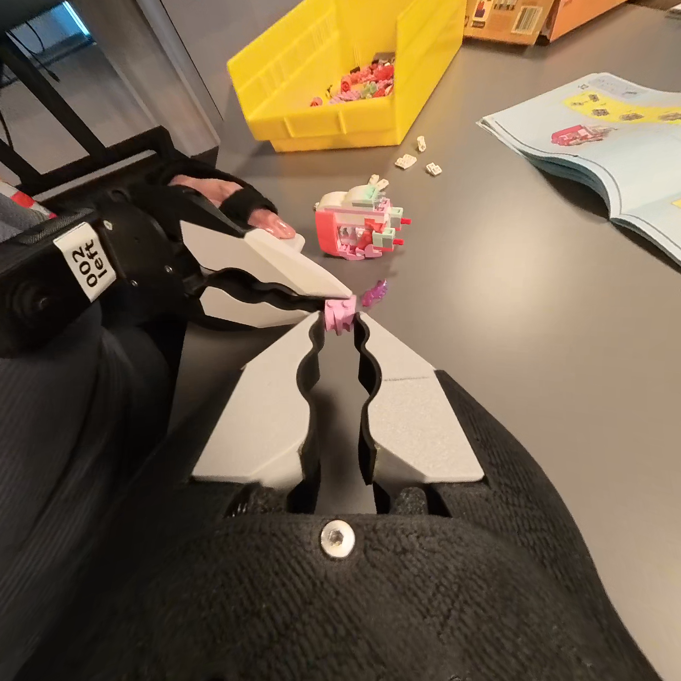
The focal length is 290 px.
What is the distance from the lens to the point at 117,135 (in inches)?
95.29

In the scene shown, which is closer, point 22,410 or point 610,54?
point 22,410

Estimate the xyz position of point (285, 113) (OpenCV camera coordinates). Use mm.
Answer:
(-65, -267, 336)

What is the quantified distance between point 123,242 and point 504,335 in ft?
0.81

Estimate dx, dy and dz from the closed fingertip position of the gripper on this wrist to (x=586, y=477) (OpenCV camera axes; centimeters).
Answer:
(11.5, 7.8, -1.9)

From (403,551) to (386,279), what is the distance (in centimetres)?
20.3

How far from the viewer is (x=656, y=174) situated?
0.19 m

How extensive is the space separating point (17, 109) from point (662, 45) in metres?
3.70

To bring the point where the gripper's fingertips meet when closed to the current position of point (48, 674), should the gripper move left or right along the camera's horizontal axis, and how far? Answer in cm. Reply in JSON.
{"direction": "left", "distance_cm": 4.0}

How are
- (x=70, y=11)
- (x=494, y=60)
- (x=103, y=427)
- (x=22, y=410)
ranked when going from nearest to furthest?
(x=22, y=410) < (x=103, y=427) < (x=494, y=60) < (x=70, y=11)

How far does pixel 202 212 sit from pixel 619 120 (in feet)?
1.12

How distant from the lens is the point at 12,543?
0.561 ft

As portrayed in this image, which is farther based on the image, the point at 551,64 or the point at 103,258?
the point at 551,64

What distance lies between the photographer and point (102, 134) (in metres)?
2.40

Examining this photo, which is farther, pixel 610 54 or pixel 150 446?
pixel 610 54

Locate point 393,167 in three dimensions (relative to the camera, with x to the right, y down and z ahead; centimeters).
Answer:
(5.8, -18.9, 31.1)

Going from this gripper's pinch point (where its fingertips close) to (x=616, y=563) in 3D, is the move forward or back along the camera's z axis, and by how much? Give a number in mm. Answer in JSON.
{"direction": "back", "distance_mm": 36}

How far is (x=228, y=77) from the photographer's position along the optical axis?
2.28m

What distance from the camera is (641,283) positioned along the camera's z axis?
6.81 inches

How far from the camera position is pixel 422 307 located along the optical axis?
8.16 inches

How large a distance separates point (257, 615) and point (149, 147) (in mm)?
1948

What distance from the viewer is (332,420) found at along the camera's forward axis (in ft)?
0.60

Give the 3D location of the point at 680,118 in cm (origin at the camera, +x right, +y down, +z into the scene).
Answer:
(24.6, -16.1, 20.7)

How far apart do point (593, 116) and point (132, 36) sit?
2.90 meters

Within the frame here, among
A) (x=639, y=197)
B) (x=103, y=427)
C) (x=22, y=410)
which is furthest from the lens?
(x=103, y=427)

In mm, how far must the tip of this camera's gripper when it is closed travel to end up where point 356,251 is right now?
108

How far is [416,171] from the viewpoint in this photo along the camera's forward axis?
296mm
